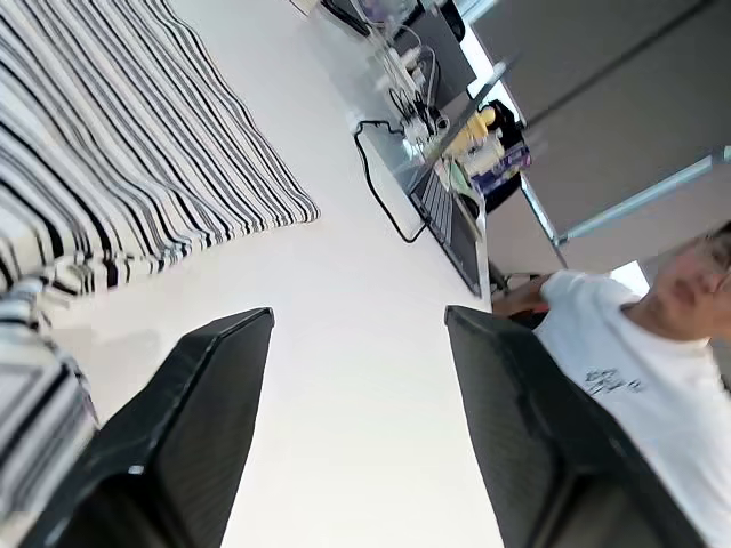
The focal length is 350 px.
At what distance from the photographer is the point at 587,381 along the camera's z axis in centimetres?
65.7

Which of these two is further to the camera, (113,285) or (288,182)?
(288,182)

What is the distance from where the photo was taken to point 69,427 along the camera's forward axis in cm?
9.9

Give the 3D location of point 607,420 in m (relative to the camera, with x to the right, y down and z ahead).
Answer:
(0.040, 0.021, 0.057)

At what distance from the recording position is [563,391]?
0.060 meters

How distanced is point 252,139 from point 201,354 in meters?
0.262

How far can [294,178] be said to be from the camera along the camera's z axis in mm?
303

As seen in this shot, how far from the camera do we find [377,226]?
40.2 centimetres

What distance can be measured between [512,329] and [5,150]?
185mm

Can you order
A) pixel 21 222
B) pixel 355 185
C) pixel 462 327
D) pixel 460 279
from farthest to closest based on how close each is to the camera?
1. pixel 460 279
2. pixel 355 185
3. pixel 21 222
4. pixel 462 327

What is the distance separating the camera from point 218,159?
0.788 feet

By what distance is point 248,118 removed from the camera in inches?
11.47

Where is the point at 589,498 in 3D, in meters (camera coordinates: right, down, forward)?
(0.033, 0.030, 0.051)

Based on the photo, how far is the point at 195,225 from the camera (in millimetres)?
196

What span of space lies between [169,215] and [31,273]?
0.075m

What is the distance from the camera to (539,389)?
0.197 feet

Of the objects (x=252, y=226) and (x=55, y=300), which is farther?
(x=252, y=226)

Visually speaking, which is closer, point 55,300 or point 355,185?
point 55,300

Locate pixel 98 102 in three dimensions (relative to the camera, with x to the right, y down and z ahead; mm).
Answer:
(-142, -104, 186)

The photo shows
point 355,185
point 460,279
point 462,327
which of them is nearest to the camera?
point 462,327

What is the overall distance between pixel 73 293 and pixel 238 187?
136 mm

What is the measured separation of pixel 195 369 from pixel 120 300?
0.108 m

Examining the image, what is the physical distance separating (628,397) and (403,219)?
0.516m
